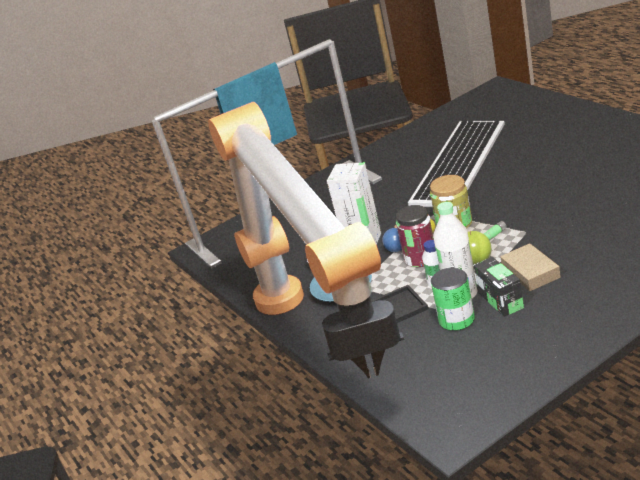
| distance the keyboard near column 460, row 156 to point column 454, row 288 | 2.3 feet |
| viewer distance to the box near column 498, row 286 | 5.9 feet |
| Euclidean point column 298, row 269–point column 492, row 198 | 1.7 feet |
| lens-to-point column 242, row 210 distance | 6.1 feet |
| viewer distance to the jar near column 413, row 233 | 6.5 feet |
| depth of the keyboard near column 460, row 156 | 7.9 feet |
